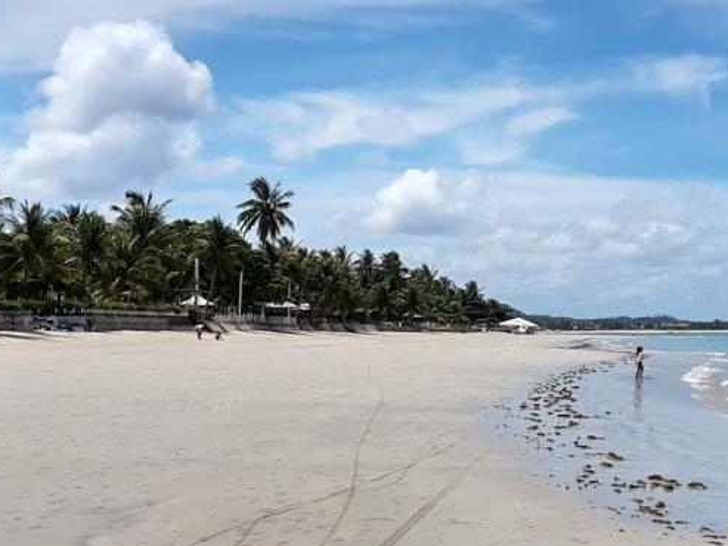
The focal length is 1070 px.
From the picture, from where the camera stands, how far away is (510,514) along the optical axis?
381 inches

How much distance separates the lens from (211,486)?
10637 millimetres

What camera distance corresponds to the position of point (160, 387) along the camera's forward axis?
24225mm

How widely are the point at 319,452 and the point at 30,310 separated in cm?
5681

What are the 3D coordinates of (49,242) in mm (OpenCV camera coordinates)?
(-18059, -1623, 65396)

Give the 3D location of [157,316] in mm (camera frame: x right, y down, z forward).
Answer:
(-13577, 3049, 73896)

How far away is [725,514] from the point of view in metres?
10.2

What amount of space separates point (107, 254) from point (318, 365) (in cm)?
4112

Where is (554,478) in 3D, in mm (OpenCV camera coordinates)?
(2220, 2401, 12179)

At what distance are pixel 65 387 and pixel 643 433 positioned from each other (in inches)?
475

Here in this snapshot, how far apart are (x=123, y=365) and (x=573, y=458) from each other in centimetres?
2190

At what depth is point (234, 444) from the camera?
13985 mm

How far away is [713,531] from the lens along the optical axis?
362 inches

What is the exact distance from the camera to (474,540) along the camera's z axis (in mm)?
8438

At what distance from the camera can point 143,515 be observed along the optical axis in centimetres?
907

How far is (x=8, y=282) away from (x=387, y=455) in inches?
2153

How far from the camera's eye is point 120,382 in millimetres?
25223

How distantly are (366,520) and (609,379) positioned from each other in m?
31.5
